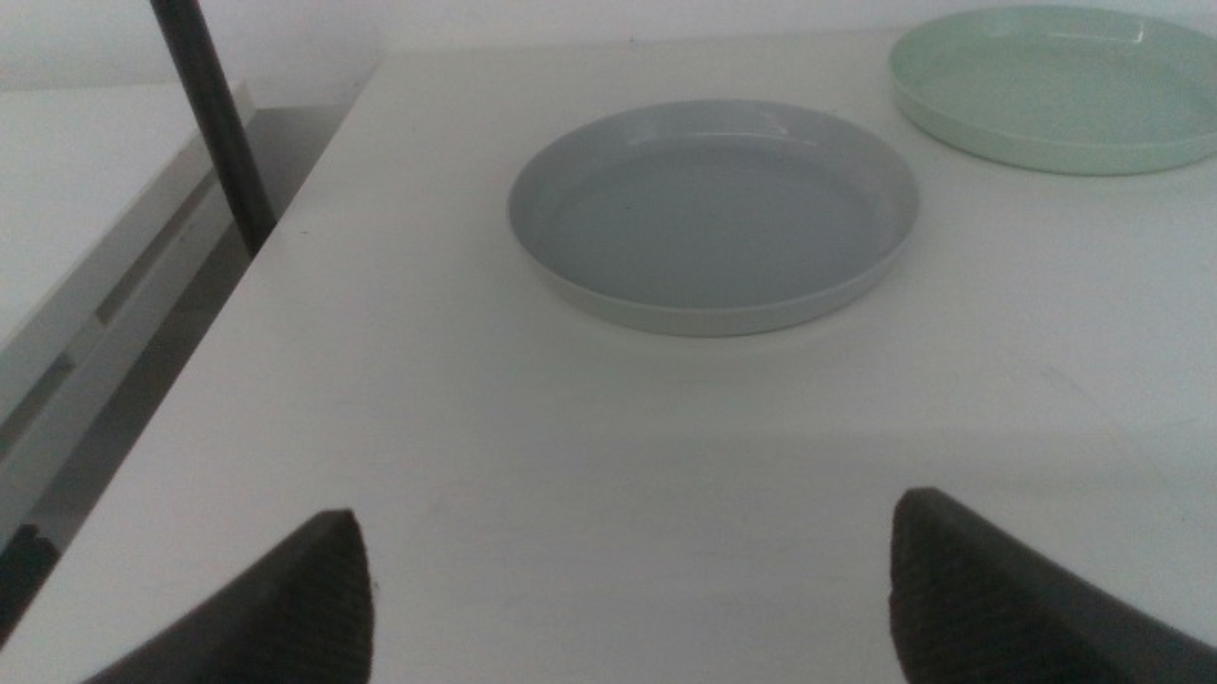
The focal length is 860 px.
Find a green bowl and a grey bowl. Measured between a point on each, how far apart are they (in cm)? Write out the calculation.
Green bowl: at (1065, 84), depth ≈ 50.2 cm
Grey bowl: at (714, 213), depth ≈ 41.4 cm
Gap across the image ≈ 23.2 cm
Depth gap = 50.2 − 41.4 = 8.8 cm
Straight-line distance = √(gap across the image² + depth gap²) = √(23.2² + 8.8²) = 24.8 cm
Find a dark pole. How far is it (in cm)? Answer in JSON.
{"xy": [213, 124], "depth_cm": 40.6}
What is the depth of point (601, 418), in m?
0.314
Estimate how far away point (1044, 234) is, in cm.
38.4
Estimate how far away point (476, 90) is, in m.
0.560
